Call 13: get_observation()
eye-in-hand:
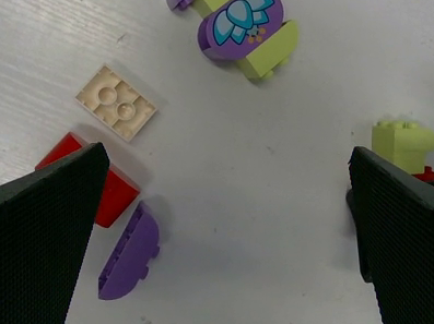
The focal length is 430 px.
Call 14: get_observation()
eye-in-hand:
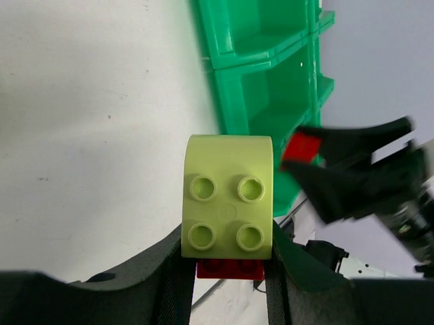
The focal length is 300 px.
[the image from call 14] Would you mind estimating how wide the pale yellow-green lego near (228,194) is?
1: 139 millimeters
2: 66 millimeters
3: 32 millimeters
3
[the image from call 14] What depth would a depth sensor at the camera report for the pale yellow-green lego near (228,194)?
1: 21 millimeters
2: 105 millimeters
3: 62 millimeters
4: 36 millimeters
2
